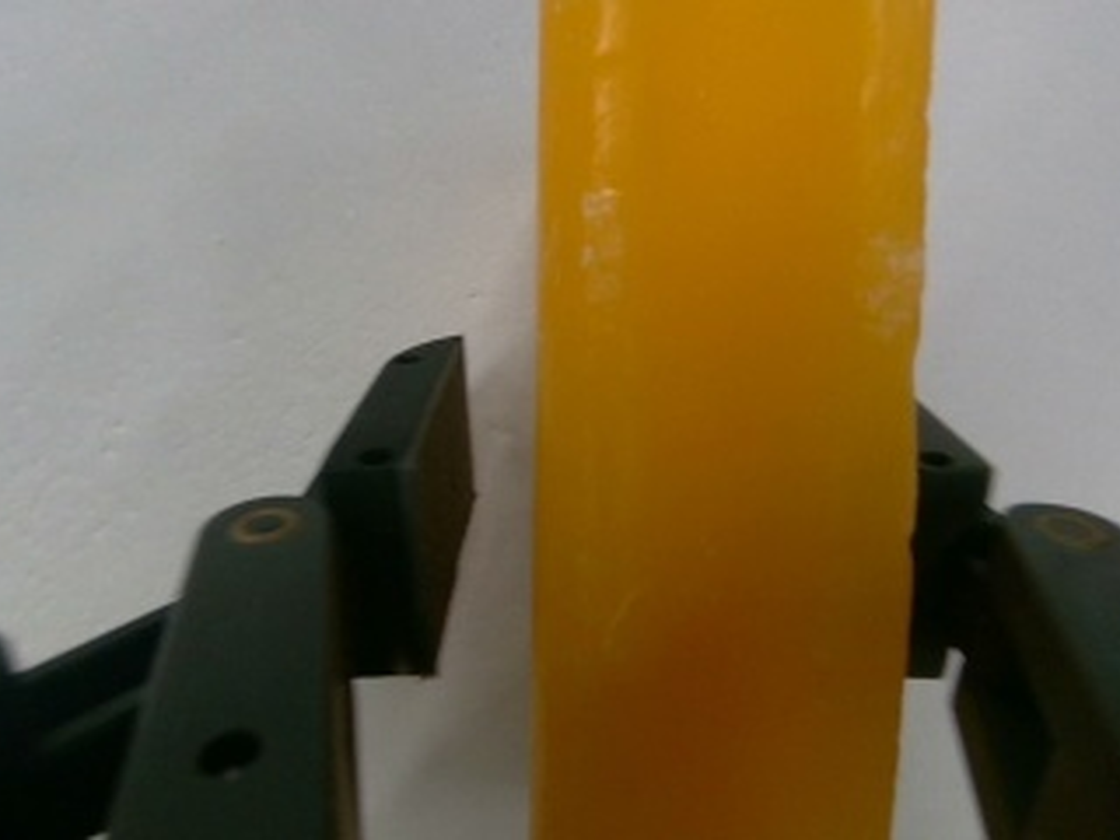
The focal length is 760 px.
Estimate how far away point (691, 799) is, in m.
0.073
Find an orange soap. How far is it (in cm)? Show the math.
Position in the image: (736, 106)
Endpoints: (541, 418), (912, 421)
Size in pixels = √((912 − 541)² + (421 − 418)²) = 371 px
True size ≈ 3.5 cm
Depth = focal length × true size ÷ size in pixels = 760 × 3.5 ÷ 371 = 7.2 cm
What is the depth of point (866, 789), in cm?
7.4
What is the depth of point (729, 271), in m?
0.069
